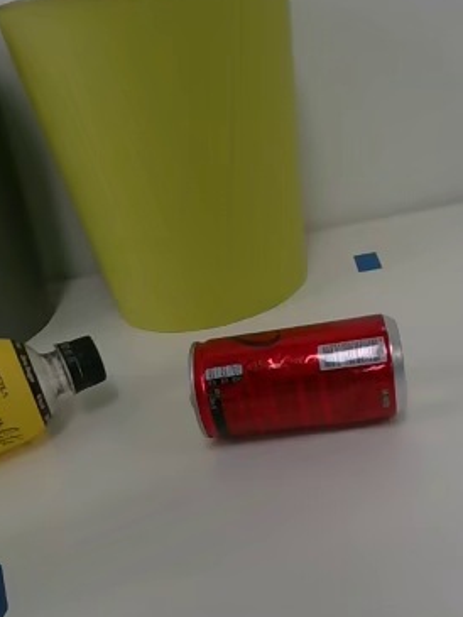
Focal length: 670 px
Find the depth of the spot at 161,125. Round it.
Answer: 42 cm
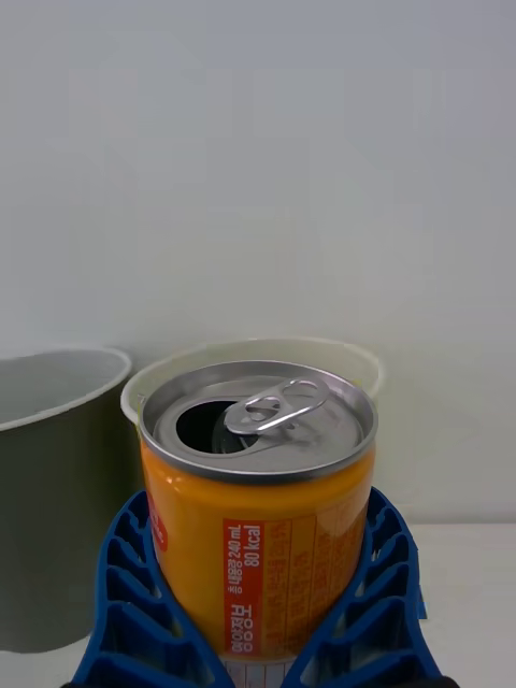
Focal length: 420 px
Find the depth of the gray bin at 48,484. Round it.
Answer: 32 cm
